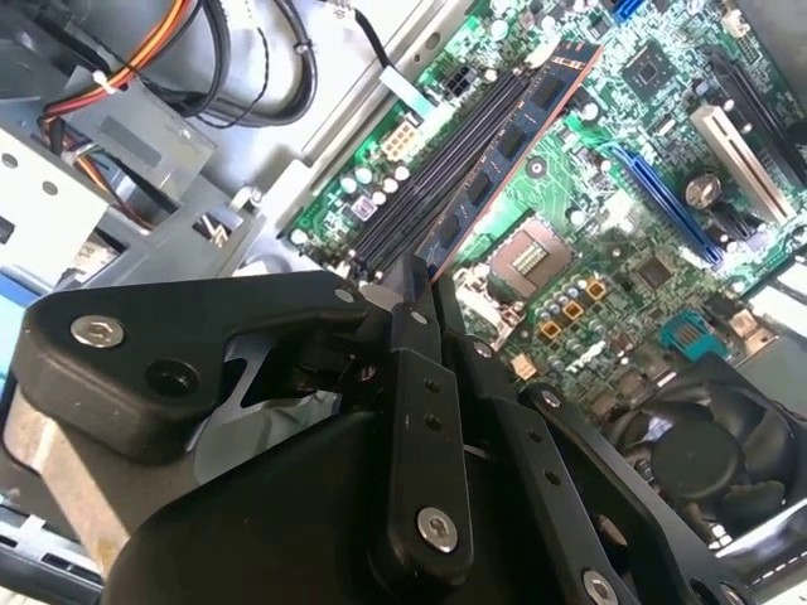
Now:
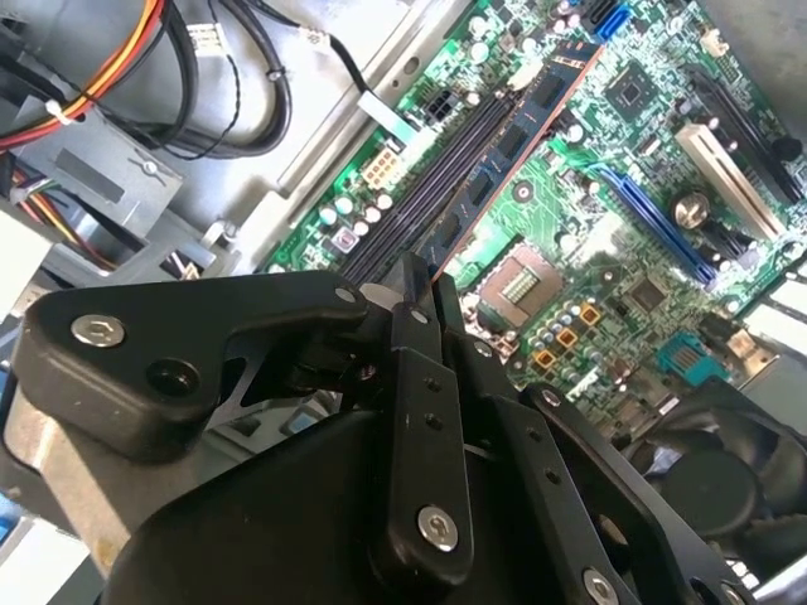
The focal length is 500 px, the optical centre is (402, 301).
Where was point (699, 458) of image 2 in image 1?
[689, 428]
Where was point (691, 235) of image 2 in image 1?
[701, 215]
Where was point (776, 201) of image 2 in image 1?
[789, 184]
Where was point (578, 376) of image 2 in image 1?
[582, 347]
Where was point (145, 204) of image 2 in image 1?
[180, 169]
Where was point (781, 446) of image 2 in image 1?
[766, 419]
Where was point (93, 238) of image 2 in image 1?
[131, 199]
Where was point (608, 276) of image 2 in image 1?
[616, 253]
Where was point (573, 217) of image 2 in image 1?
[584, 194]
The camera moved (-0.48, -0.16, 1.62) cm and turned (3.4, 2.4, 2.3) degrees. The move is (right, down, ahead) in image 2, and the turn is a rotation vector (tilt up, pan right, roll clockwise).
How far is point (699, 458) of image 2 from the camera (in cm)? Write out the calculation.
Match in image 1: (689, 428)
Lens distortion: small
With the camera's turn undone = (689, 428) rotated by (-3.4, -2.4, -2.3) degrees = (671, 446)
Parallax in x = 671 - 699 = -28 px
Pixels from centre = 671 - 402 = 269 px
Depth = (focal length * move right - pixels from centre * move ahead) / parallax = (500 * (-0.48) - 269 * 1.62) / (-28) = (-240 - 435.78) / (-28) = -675.78 / (-28) = 24.1 cm
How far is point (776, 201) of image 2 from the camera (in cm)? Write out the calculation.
Match in image 1: (789, 184)
Lens distortion: small
With the camera's turn undone = (789, 184) rotated by (-3.4, -2.4, -2.3) degrees = (748, 204)
Parallax in x = 748 - 776 = -28 px
Pixels from centre = 748 - 402 = 346 px
Depth = (focal length * move right - pixels from centre * move ahead) / parallax = (500 * (-0.48) - 346 * 1.62) / (-28) = (-240 - 560.52) / (-28) = -800.52 / (-28) = 28.6 cm
